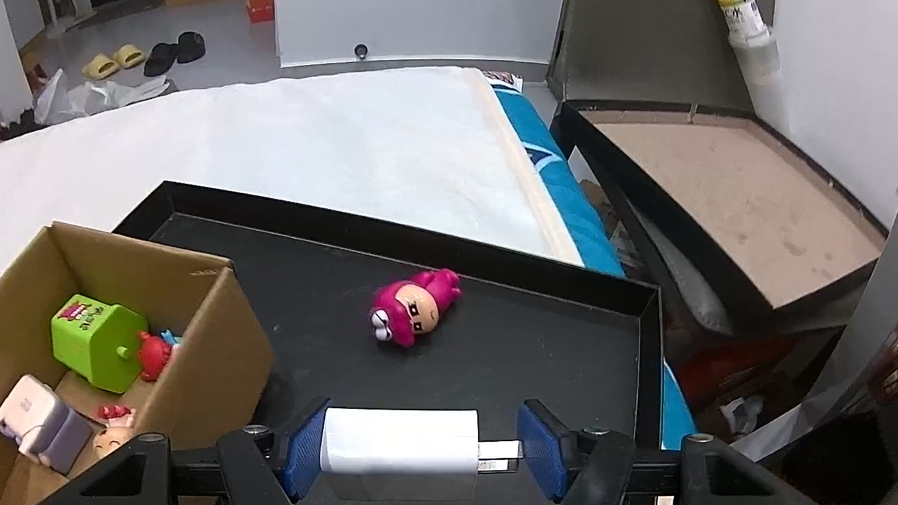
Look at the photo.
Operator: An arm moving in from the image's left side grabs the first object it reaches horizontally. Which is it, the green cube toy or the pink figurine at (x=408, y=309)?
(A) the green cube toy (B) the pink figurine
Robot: A
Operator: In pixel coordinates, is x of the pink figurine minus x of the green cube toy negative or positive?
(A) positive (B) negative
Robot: A
